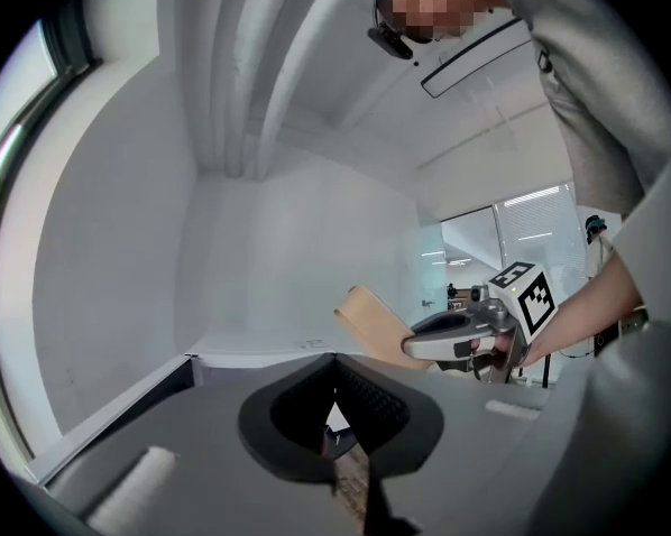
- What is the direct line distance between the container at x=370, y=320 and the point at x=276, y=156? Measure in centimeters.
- approx. 172.9 cm
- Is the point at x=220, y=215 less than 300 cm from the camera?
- yes
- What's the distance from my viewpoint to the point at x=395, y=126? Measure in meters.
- approx. 1.989 m
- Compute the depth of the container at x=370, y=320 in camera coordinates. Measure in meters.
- approx. 0.198 m
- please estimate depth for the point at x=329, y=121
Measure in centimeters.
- approx. 189.6 cm
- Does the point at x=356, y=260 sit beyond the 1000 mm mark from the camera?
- yes
